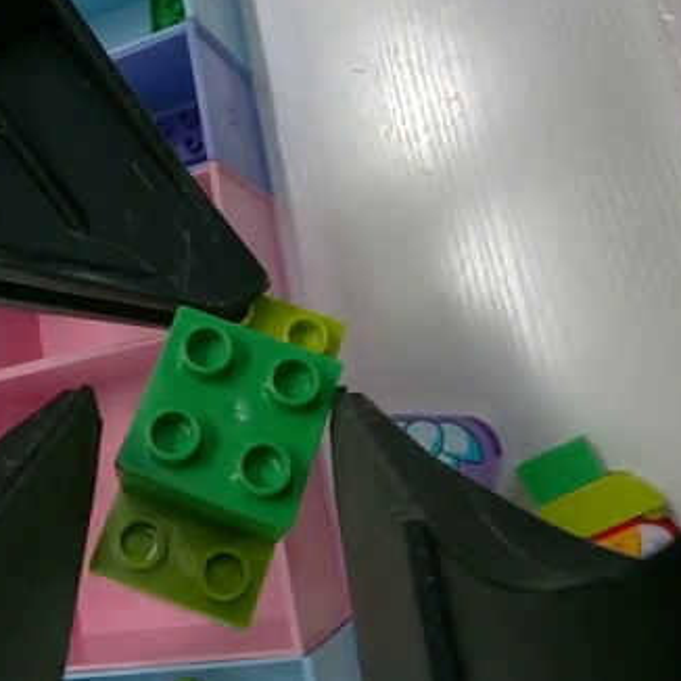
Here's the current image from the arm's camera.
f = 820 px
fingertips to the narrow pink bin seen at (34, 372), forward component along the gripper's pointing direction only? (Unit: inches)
Approx. 6.5in.
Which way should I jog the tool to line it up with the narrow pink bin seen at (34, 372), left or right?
My answer: left.
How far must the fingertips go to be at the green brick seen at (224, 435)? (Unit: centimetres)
The green brick seen at (224, 435) is 1.2cm away.
